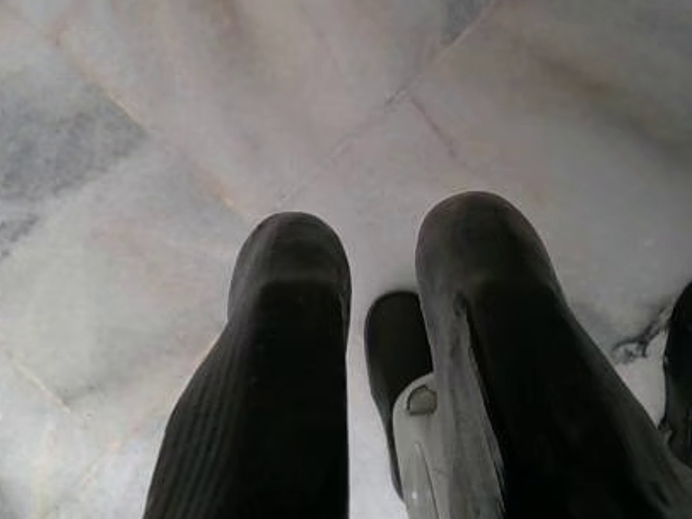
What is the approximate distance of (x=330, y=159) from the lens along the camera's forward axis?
2.122 feet

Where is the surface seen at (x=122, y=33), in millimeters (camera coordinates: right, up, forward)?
(-211, 213, 645)

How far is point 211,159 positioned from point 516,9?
315mm

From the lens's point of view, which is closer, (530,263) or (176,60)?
(530,263)

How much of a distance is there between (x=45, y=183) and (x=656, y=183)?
56.7 centimetres

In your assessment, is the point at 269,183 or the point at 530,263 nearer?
the point at 530,263

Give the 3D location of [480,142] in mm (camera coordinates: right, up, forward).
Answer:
(123, 108, 644)

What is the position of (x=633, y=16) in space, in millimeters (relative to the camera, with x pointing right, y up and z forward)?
(262, 223, 632)

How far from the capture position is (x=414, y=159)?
0.646m

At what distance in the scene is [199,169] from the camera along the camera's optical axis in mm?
649

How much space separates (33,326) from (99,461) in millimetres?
141

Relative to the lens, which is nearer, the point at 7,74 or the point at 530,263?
the point at 530,263

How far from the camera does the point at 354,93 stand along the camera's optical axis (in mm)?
643

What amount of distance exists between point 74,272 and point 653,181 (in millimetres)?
541

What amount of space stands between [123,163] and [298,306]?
61.7cm

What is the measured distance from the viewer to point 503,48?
0.638 m

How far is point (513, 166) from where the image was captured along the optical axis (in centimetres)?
64.4

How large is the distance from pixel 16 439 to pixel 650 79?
0.678 meters

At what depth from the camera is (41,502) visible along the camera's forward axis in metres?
0.675

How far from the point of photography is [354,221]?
25.57 inches

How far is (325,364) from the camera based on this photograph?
7.2 centimetres
